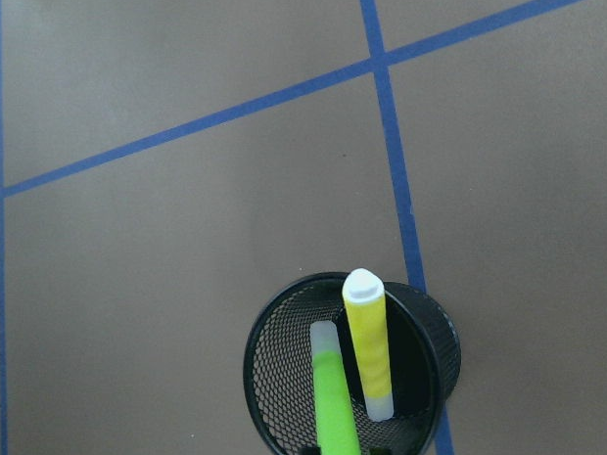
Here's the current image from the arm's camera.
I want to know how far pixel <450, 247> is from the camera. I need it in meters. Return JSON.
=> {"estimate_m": 0.27}
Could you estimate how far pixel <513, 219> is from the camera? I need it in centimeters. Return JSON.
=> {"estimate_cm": 26}
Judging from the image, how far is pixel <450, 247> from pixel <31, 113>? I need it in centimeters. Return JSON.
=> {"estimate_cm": 43}
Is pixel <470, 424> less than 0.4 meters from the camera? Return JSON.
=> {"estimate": true}
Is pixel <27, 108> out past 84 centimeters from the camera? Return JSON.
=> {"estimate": false}
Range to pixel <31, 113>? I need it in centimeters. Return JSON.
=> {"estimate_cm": 46}
